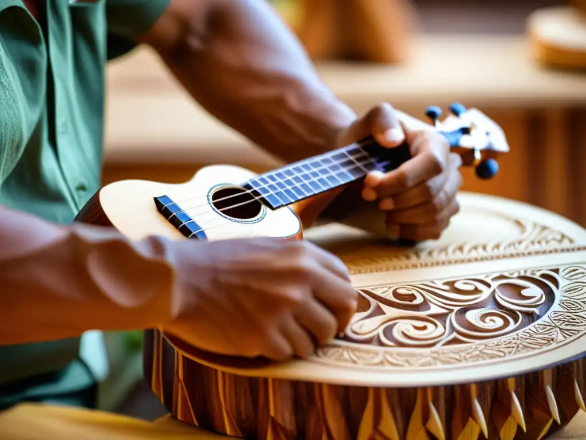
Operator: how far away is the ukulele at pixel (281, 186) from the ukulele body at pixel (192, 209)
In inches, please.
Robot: 4.7 in
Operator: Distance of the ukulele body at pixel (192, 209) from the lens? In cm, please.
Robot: 114.4 cm
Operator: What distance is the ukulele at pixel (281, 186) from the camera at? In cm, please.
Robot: 121.4 cm
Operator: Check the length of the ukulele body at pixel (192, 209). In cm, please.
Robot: 21.7 cm
